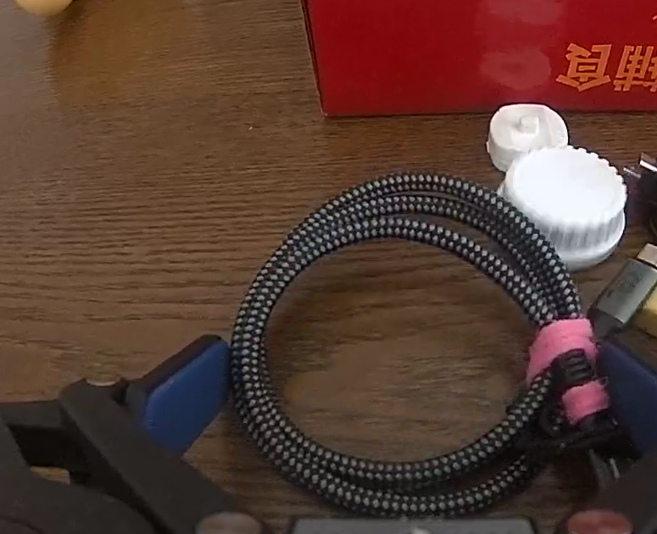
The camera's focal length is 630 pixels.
Prompt: is the spot at pixel column 373, row 410 further away than 40cm from cam
True or false?
Response: False.

Prompt: Is the spot at pixel column 50, row 371 or is the spot at pixel column 569, row 389 the farther one from the camera?
Response: The spot at pixel column 50, row 371.

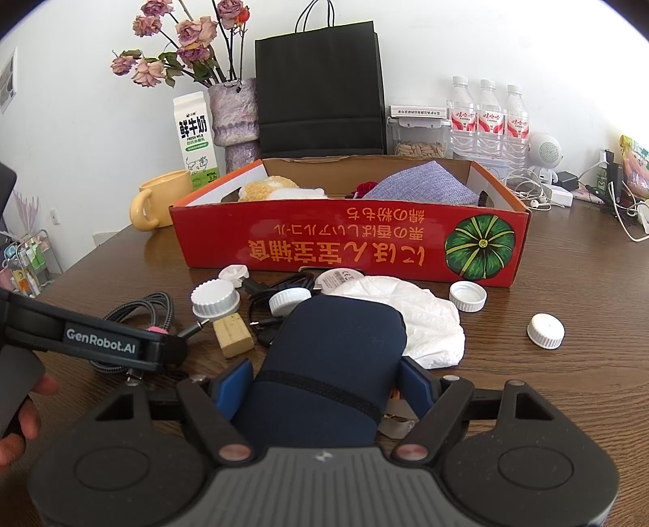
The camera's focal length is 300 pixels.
Prompt: is the spot at pixel column 421, row 251 further away than 34cm from cam
True or false?
Response: False.

Prompt: Is the spot at pixel column 338, row 187 or is the spot at pixel column 237, row 245 the farther one from the camera?
Response: The spot at pixel column 338, row 187.

